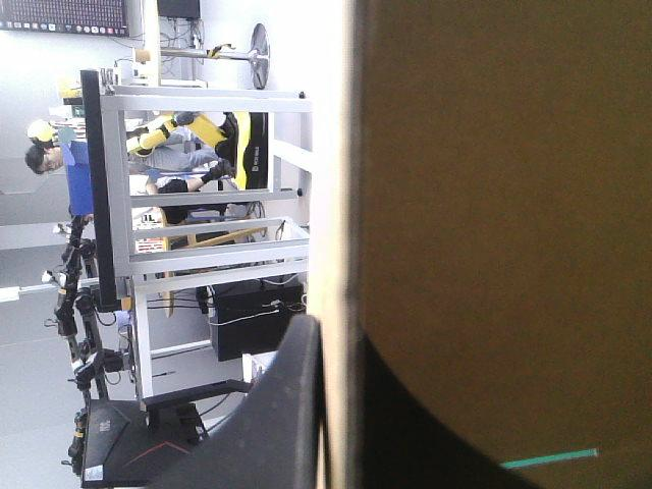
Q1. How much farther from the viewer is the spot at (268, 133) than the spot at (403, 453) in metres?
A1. 2.51

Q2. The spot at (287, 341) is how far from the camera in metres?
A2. 0.10

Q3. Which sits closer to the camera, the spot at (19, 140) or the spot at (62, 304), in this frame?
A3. spot at (62, 304)

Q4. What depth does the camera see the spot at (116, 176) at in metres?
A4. 1.48

